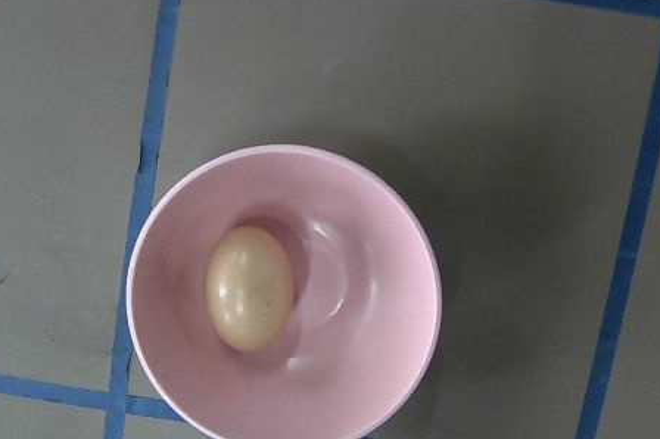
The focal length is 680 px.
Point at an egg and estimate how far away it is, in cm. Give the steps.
Pixel: (249, 280)
Edge pixels: (248, 226), (248, 351)
Apparent size = 351 - 226 = 125 px
Physical size ≈ 5.9 cm
Distance = focal length · physical size / apparent size = 680 · 5.9 / 125 = 32.1 cm
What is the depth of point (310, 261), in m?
0.339
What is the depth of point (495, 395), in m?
0.347
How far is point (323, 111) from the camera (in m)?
0.335
